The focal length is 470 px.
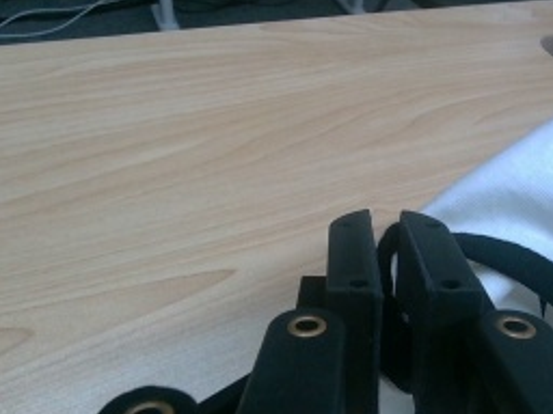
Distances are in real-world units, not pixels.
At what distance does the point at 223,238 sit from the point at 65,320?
65mm

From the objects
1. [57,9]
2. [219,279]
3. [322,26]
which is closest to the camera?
[219,279]

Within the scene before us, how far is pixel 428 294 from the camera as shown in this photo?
0.073 m

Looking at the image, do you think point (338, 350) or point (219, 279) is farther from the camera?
point (219, 279)

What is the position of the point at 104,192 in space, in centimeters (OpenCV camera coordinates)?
(-7.5, -0.6, 21.9)

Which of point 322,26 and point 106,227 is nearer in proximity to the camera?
point 106,227

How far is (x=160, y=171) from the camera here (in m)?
0.230

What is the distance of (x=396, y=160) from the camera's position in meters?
0.245

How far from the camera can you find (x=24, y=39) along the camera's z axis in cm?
159.2

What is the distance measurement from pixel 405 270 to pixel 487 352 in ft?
0.092

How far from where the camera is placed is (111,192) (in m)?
0.218

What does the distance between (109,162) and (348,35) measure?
196mm

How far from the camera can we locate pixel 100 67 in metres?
0.286

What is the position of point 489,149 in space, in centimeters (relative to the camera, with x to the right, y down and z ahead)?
(12.2, -3.3, 25.6)

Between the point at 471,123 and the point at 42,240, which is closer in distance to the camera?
the point at 42,240

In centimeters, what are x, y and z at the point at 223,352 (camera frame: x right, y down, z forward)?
(-1.8, 5.2, 16.9)

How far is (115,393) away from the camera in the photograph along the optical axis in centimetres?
15.8

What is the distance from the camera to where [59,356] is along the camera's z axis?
0.166 metres

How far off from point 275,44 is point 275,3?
174.0 cm

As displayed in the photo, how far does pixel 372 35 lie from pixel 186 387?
0.907 feet

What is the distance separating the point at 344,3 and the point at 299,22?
5.721 feet

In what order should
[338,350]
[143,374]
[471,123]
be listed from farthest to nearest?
[471,123], [143,374], [338,350]

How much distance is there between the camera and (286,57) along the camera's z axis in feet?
1.012
